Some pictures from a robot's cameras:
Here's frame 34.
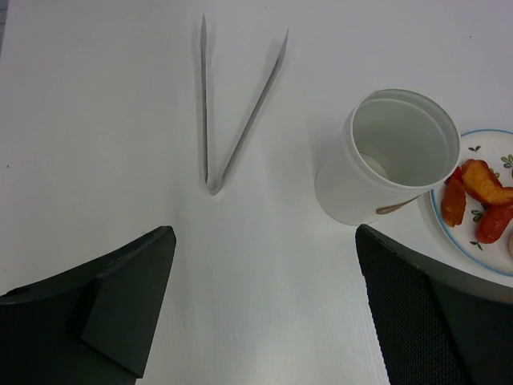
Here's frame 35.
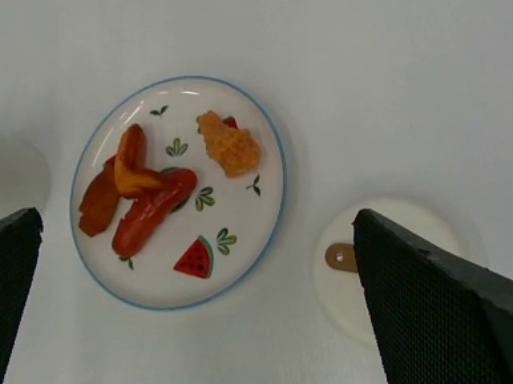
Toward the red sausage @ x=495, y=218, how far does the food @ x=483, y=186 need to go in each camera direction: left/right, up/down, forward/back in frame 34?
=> right by 9 mm / down by 41 mm / back by 8 mm
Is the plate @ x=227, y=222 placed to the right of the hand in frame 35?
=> yep
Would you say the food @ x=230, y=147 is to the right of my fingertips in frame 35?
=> yep
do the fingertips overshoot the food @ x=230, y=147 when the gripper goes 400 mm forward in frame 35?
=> yep
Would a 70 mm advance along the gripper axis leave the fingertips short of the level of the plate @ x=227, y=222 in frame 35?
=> yep
